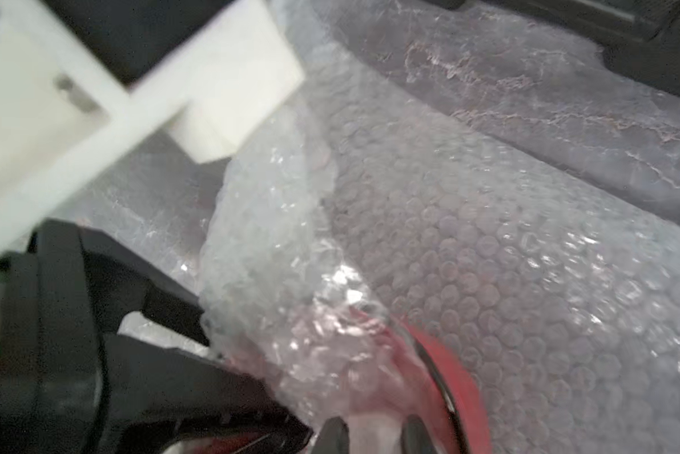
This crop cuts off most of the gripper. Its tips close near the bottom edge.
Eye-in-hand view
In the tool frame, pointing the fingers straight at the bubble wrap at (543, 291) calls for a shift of 8.7 centimetres to the right and 3.0 centimetres down.
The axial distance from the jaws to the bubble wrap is 10.7 centimetres.
